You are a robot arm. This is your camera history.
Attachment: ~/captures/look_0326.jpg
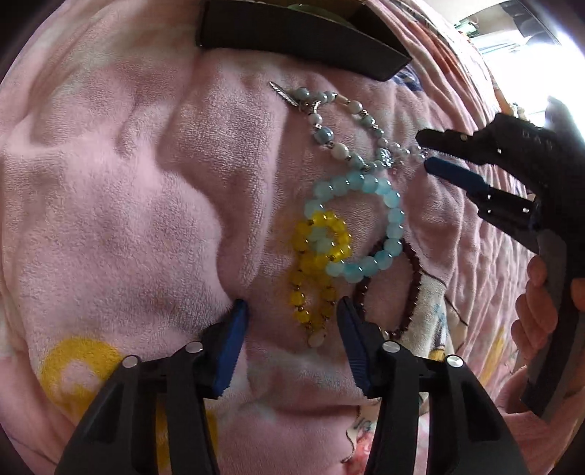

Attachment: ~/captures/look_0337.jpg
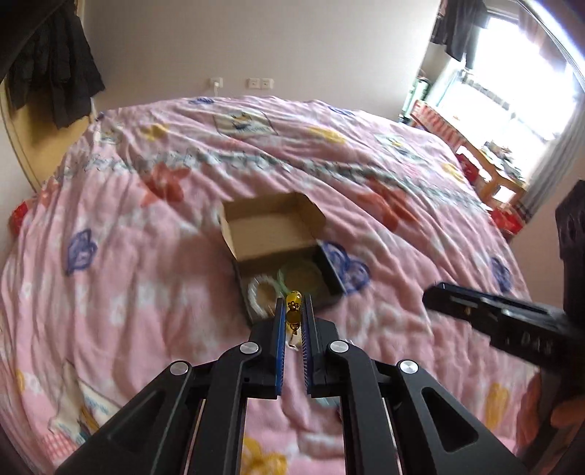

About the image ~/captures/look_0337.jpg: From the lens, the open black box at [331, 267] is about 0.355 metres away.
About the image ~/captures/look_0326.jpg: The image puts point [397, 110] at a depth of 0.140 metres.
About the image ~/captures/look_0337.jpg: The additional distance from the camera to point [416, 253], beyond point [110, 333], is 0.185 metres.
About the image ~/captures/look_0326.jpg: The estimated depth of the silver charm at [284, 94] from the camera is 0.105 metres.
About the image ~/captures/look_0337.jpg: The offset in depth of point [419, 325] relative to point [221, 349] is 0.061 metres.
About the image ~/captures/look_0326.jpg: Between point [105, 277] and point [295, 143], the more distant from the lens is point [295, 143].
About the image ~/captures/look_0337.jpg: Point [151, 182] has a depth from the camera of 0.449 metres.
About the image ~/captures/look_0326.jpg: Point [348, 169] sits 0.121 metres from the camera.
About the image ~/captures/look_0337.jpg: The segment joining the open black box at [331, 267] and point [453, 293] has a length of 0.240 metres.
